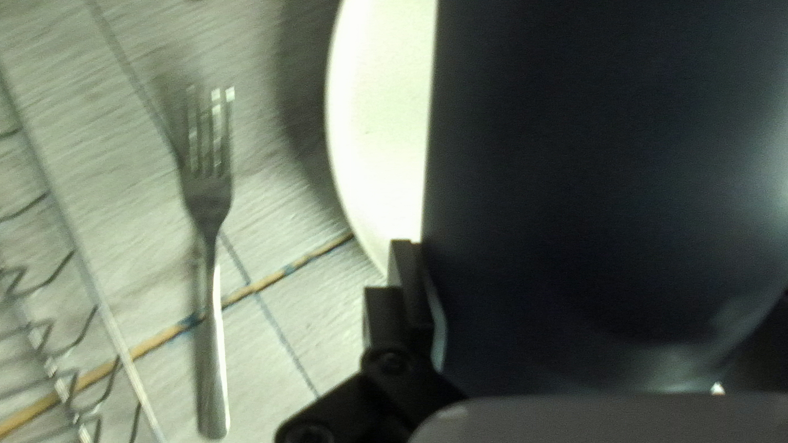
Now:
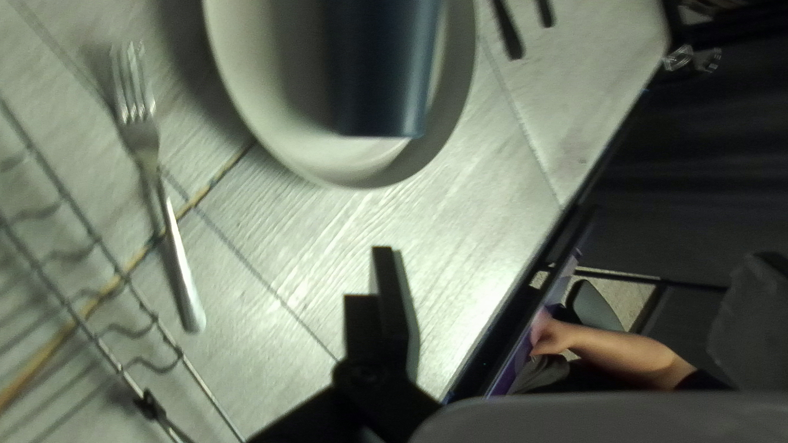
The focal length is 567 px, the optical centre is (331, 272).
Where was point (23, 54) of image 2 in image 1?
[84, 69]
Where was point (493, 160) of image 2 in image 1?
hidden
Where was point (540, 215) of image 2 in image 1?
hidden
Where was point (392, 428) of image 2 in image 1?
on the gripper
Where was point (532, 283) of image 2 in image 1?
out of view
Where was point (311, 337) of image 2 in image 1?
out of view
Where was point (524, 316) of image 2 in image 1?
out of view
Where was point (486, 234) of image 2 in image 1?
hidden
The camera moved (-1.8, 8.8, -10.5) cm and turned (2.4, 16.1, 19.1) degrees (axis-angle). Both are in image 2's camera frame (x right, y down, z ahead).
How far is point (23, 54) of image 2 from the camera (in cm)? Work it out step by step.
Same point in image 1: (84, 69)
Lens distortion: small
Corrected for the turn = (84, 69) rotated by (-2.4, -16.1, -19.1) degrees = (-196, 195)
Shift in x = -196 - 23 = -219 px
Pixels from centre = -196 - 331 = -527 px
Depth = (focal length * move right - pixels from centre * move ahead) / shift = (567 * (-1.8) - (-527) * (-10.5)) / (-219) = (-1020.6 - 5533.5) / (-219) = -6554.1 / (-219) = 29.9 cm
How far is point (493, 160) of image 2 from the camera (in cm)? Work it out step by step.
Same point in image 1: hidden, so can't triangulate
Estimated depth ≈ 51.7 cm
